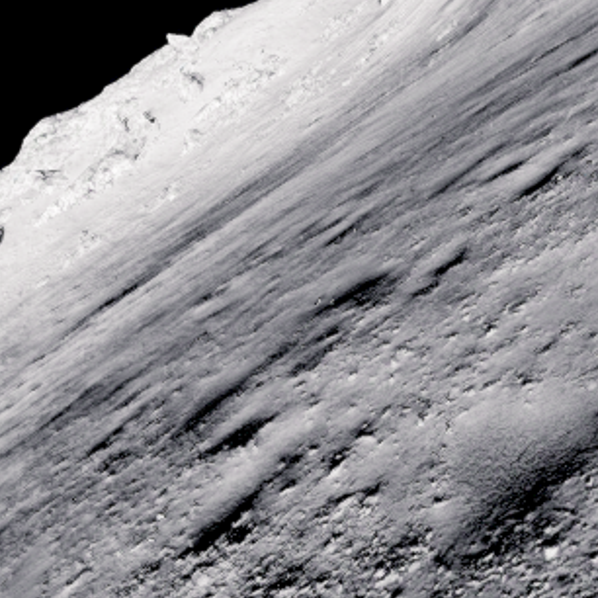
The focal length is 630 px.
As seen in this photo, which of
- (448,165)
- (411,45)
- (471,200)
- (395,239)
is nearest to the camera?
(471,200)

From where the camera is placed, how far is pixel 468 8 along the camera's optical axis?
32.2m

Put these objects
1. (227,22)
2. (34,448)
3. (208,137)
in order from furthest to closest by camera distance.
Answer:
(227,22), (208,137), (34,448)

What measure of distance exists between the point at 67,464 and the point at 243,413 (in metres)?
3.62

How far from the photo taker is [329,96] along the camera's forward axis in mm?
42933

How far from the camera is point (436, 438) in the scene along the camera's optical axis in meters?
3.61

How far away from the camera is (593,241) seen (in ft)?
14.0

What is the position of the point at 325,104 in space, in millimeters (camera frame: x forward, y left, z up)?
(41745, -1854, 13505)

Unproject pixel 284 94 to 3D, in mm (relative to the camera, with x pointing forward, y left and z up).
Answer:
(50414, 1152, 17031)

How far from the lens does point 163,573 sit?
14.5 ft

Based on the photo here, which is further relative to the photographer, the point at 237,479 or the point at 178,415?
the point at 178,415

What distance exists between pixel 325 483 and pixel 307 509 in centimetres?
18

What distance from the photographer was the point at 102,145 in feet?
227

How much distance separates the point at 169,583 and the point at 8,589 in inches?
95.2

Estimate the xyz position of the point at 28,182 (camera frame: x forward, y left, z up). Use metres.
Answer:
(73.52, 29.51, 13.57)

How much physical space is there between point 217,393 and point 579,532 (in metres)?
4.62

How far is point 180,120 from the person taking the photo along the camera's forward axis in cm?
6231

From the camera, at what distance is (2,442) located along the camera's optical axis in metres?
13.8

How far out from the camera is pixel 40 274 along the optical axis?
55.5m

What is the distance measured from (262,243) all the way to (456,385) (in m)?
10.0

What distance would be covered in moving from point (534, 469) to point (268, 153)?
4008 cm

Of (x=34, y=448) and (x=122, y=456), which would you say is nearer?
(x=122, y=456)

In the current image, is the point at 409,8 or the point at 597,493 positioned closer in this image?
the point at 597,493
